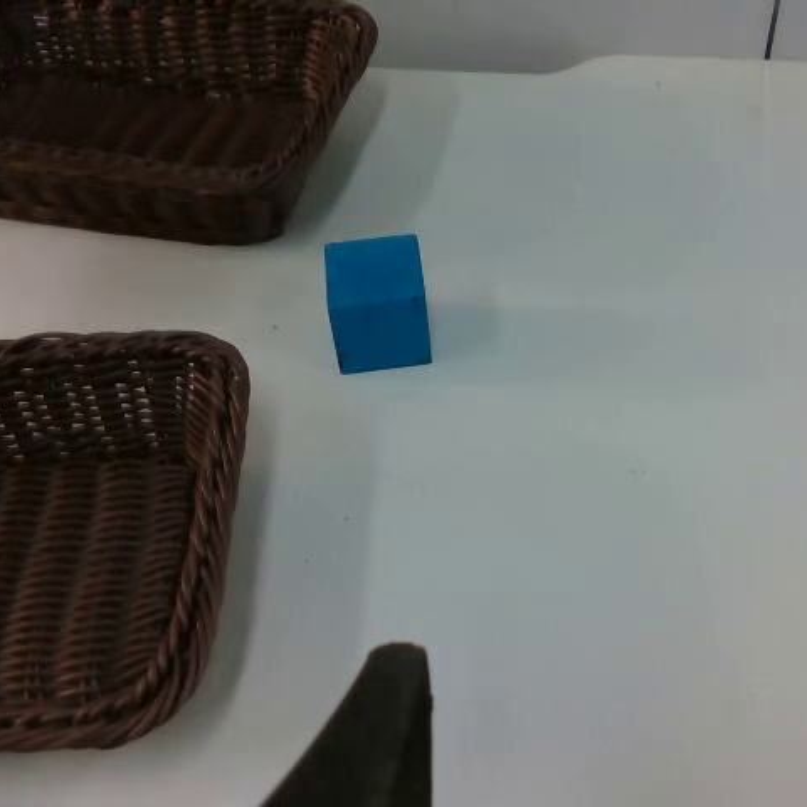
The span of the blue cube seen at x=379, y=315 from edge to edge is 48 mm.
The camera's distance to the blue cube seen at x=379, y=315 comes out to 506 mm.
